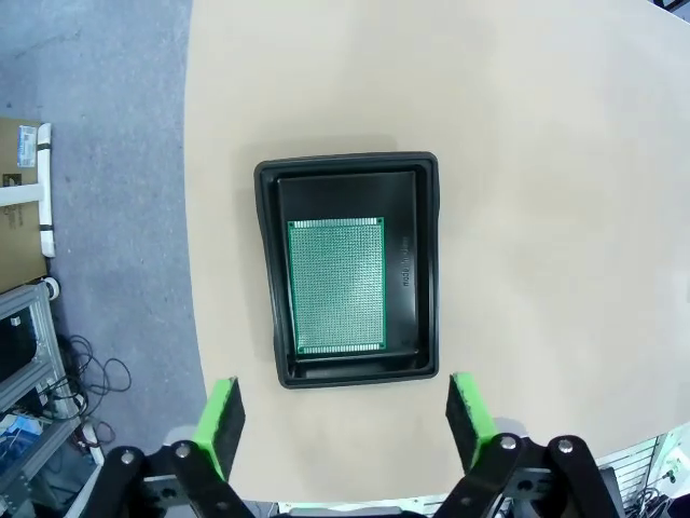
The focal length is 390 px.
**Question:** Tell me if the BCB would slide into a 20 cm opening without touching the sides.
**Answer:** Yes.

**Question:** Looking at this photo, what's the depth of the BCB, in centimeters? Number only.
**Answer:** 32.8

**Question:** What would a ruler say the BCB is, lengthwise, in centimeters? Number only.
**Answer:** 11.8

